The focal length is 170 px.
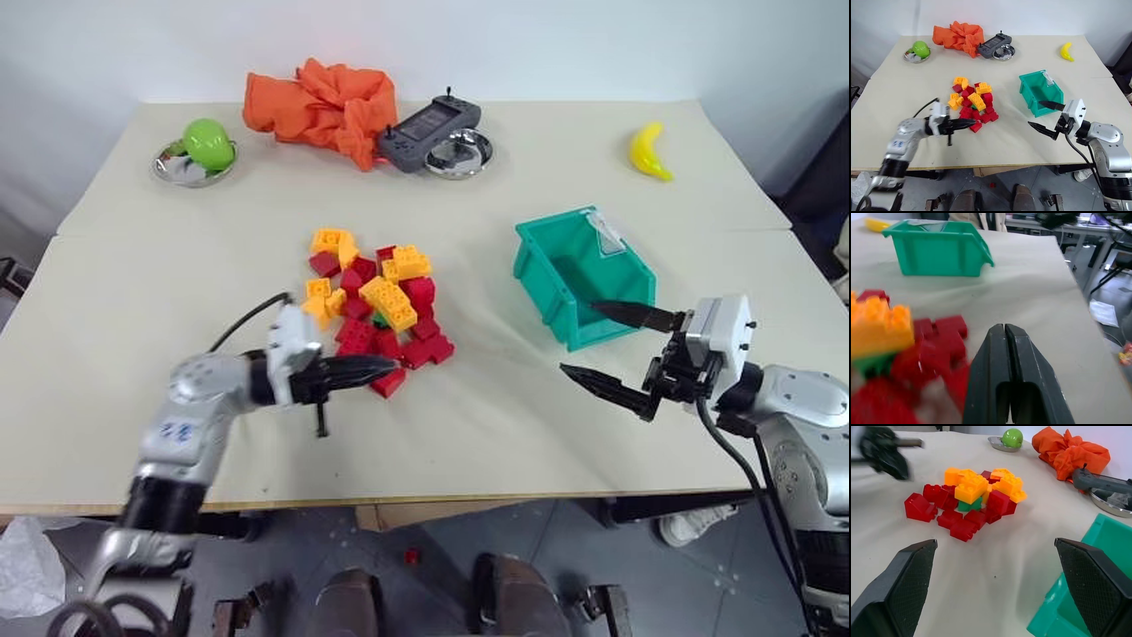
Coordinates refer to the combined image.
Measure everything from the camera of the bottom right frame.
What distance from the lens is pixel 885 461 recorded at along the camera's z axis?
24.6 centimetres

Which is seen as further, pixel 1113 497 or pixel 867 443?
pixel 1113 497

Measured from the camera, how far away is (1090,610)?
2.74 inches

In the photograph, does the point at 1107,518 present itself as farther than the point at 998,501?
No

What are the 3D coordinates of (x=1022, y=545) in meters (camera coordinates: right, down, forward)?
(0.050, 0.022, 0.265)

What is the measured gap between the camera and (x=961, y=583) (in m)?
0.200

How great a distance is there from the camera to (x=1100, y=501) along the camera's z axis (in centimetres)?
40.6

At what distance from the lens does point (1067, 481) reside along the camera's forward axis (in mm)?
503

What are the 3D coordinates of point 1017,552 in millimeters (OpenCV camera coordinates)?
(42, 31, 252)

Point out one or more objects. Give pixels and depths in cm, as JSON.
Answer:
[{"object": "yellow-orange brick", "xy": [970, 488], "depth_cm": 26.3}, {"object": "green block", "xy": [970, 505], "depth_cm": 28.6}]

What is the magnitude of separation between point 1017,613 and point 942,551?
12.0 centimetres

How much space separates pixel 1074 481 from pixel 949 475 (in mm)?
317

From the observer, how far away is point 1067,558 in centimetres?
9.0

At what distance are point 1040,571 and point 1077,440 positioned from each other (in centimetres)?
50.0

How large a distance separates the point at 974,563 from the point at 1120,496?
0.461 m

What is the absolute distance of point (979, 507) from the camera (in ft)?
0.976

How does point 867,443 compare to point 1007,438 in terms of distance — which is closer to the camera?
point 867,443

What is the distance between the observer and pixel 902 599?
0.203 feet
